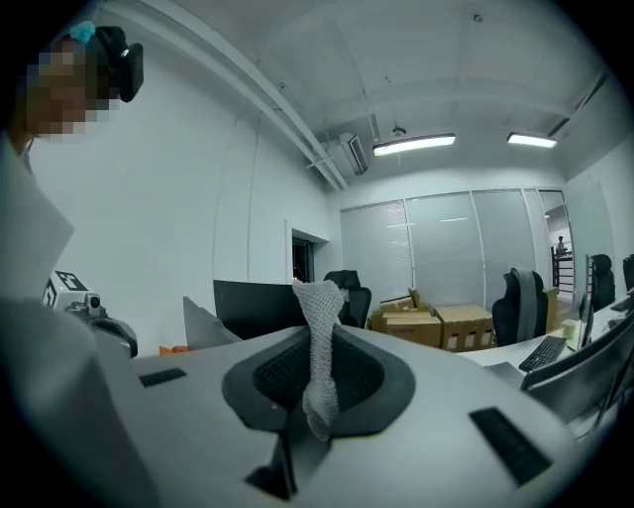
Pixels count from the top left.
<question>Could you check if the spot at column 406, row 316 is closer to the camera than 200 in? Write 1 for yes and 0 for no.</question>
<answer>1</answer>
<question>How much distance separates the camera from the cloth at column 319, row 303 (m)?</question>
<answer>0.095 m</answer>
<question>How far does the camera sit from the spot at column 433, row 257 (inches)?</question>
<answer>80.8 in</answer>
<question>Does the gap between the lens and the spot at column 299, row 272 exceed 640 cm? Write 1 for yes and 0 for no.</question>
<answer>0</answer>
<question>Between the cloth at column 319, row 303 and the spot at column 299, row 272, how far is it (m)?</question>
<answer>2.544 m</answer>
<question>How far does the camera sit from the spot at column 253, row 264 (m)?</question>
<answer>1.292 m</answer>
